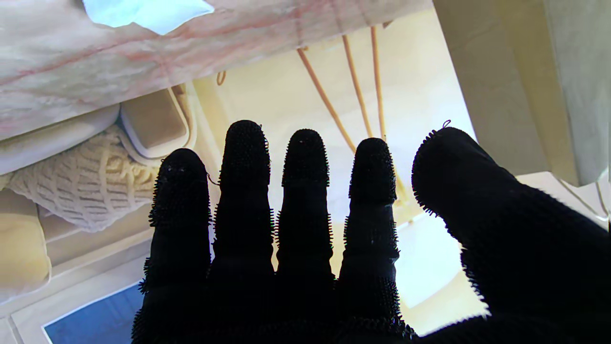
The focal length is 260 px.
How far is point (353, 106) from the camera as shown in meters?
0.578

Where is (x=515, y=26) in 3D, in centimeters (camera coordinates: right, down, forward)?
(18.9, -13.1, 22.7)

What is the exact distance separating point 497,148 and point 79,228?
612mm

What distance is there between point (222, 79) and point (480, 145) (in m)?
0.444

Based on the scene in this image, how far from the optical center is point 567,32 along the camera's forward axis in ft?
0.680

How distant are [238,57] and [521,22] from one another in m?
0.350

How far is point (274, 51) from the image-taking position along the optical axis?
44.6 cm

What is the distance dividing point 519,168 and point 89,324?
62.4 centimetres

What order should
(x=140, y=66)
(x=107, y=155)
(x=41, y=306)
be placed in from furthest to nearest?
(x=107, y=155)
(x=41, y=306)
(x=140, y=66)

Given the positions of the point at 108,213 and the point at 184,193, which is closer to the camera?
the point at 184,193

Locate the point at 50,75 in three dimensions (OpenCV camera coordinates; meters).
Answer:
(-0.264, -0.105, 0.270)

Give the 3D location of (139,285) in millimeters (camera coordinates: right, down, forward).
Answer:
(-265, 180, 424)

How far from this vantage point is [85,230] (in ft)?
1.401

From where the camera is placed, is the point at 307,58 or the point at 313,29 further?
the point at 307,58

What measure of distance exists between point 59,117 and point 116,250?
225 millimetres

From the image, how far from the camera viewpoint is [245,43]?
0.369 metres

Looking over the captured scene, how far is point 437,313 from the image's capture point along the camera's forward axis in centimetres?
60.4

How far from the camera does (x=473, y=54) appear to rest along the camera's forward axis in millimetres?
274

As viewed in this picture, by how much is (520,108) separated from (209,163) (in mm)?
469

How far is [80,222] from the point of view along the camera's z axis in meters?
0.430

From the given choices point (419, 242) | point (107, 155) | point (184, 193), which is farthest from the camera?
point (419, 242)

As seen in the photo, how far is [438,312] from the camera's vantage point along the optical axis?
605 millimetres
